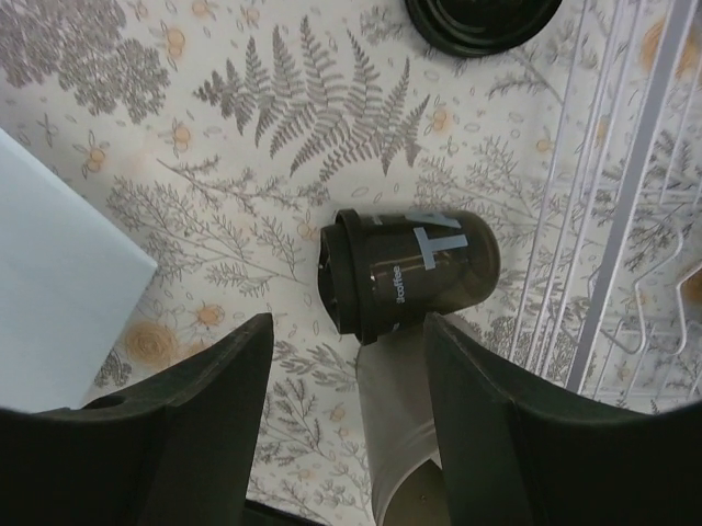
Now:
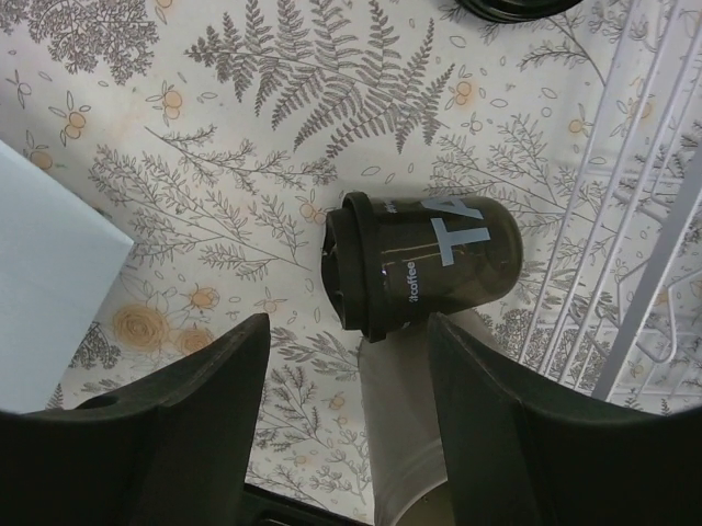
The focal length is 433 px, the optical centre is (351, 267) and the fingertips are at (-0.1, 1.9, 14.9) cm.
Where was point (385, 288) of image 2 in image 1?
[374, 293]
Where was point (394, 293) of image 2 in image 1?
[382, 296]
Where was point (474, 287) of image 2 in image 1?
[458, 291]
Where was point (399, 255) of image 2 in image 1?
[388, 266]
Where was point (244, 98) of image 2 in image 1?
[244, 131]
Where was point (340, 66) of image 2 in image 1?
[329, 100]
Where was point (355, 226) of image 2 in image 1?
[346, 236]
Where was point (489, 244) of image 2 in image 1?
[470, 252]
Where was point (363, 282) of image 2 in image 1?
[354, 286]
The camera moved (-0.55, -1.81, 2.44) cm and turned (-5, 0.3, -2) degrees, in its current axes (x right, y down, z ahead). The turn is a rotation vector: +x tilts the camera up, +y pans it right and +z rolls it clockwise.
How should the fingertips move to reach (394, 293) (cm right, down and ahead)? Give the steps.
Match in image 1: (382, 296)
Lens distortion: small
Without the rotation = (382, 296) rotated by (5, -0.3, 2) degrees = (379, 259)
Disparity in y = 259 - 293 = -34 px
Pixels from centre = 259 - 267 = -8 px
Depth = (focal length · move down - pixels from centre · move ahead) / disparity = (433 · (-1.81) - (-8) · 2.44) / (-34) = (-783.73 - (-19.52)) / (-34) = -764.21 / (-34) = 22.5 cm
Right of the camera = (x - centre x) · depth / focal length = (394 - 351) · 22.5 / 433 = 2.2 cm
Down from the camera = (y - centre y) · depth / focal length = (293 - 267) · 22.5 / 433 = 1.4 cm
Offset = (right, down, depth) - fingertips = (2.2, 1.4, 22.5) - (-0.1, 1.9, 14.9) = (2.3, -0.5, 7.6) cm
Would the fingertips close on that exact spot? no
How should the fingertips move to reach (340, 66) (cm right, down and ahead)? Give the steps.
Match in image 1: (329, 100)
Lens distortion: small, but the parallax is too slight for a reliable depth
Estimated depth ≈ 25.7 cm
Right of the camera ≈ -0.6 cm
Down from the camera ≈ -12.1 cm
Offset = (right, down, depth) - fingertips = (-0.6, -12.1, 25.7) - (-0.1, 1.9, 14.9) = (-0.5, -14.0, 10.8) cm
Would the fingertips close on that exact spot? no
